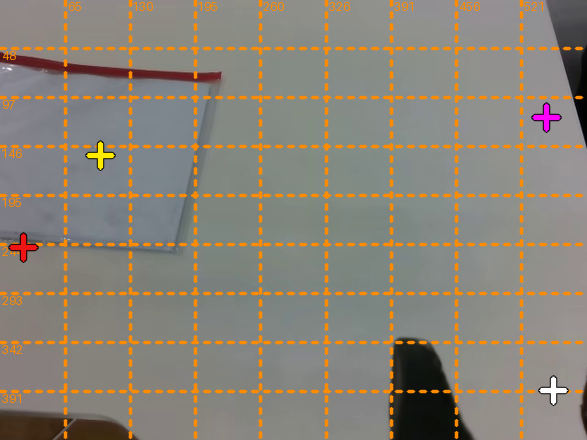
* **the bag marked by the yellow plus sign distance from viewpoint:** 58.5 centimetres
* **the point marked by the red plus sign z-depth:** 53.7 centimetres
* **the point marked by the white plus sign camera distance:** 45.9 centimetres
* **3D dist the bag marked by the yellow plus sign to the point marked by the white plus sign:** 47.8 centimetres
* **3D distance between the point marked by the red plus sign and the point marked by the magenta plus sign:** 55.0 centimetres
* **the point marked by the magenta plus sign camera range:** 60.3 centimetres
